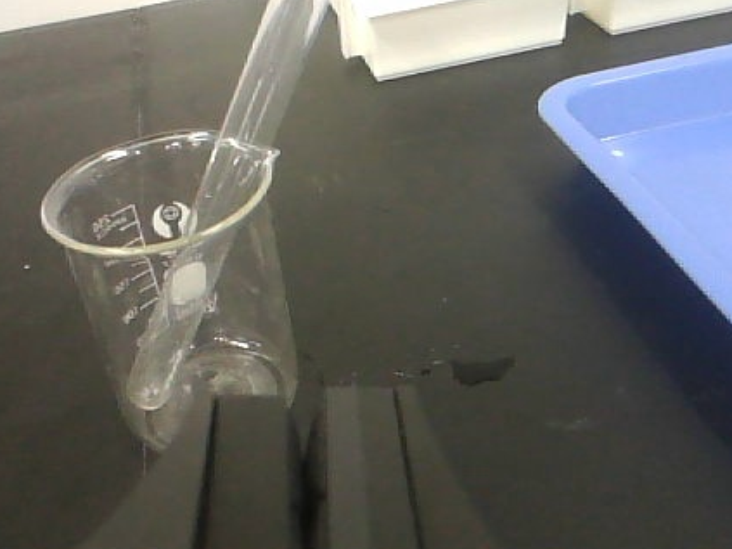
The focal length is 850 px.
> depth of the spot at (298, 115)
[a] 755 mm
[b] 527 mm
[b]
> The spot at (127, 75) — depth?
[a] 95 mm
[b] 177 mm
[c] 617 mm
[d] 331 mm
[c]
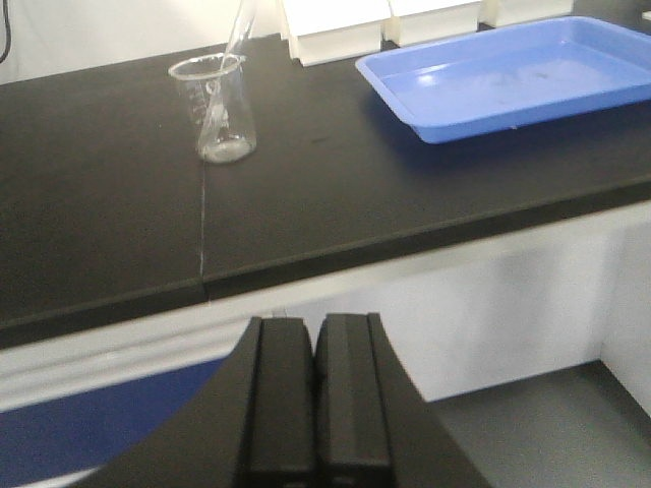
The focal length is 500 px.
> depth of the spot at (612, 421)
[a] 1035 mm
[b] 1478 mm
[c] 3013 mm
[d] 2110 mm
[a]
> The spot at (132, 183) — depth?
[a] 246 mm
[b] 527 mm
[b]
